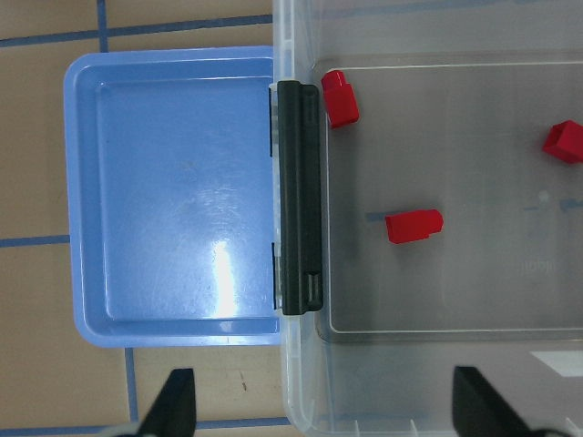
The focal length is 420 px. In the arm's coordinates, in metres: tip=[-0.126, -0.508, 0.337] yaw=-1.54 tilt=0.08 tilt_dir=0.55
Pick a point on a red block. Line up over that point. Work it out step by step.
Red block: pixel (410, 227)
Spot straight below the gripper: (318, 285)
Offset right in the image ~ 0.103 m
Offset up in the image ~ 0.038 m
Image right, in the arm's axes = (cos(yaw), sin(yaw)) = (cos(-1.54), sin(-1.54)) = (0.031, -1.000)
Image up, in the arm's axes = (-sin(yaw), cos(yaw)) = (1.000, 0.031)
Move = offset right * image right + offset up * image up = 0.103 * (0.031, -1.000) + 0.038 * (1.000, 0.031) = (0.041, -0.102) m
Goal = tip + move = (-0.126, -0.508) + (0.041, -0.102) = (-0.085, -0.610) m
Distance to move = sqrt(0.041**2 + (-0.102)**2) = 0.110 m
Lined up already (within 0.02 m)? 0.110 >= 0.02, so no
